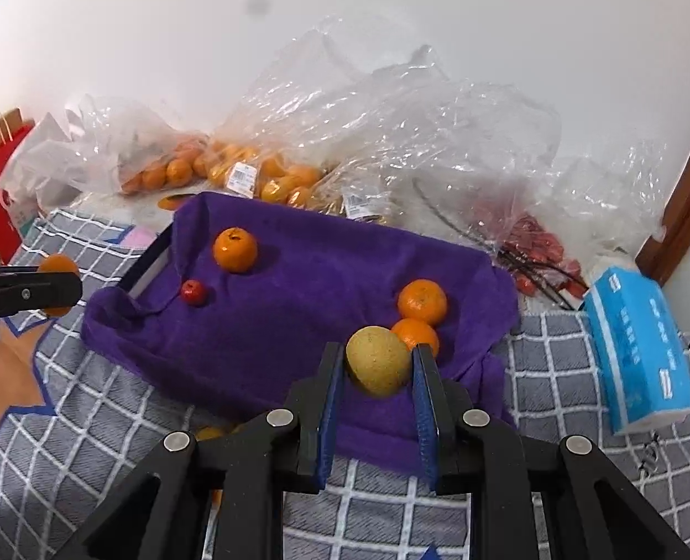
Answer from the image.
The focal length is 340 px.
Say how far the yellow-green fruit at <379, 361> is from the blue tissue pack at <640, 350>.
Approx. 25.2 centimetres
Report the depth value at pixel <611, 193>.
Approx. 30.8 centimetres
From the camera's point of view, which is nearer: the blue tissue pack at <640, 350> or the yellow-green fruit at <379, 361>?
The yellow-green fruit
Distance of pixel <599, 408> from the lens?
Approx. 21.7 centimetres
How far is pixel <233, 445> to pixel <459, 508>?
Approx. 19.1 centimetres
Which is the more distant of pixel <459, 508> and pixel <219, 323>?
Pixel <219, 323>
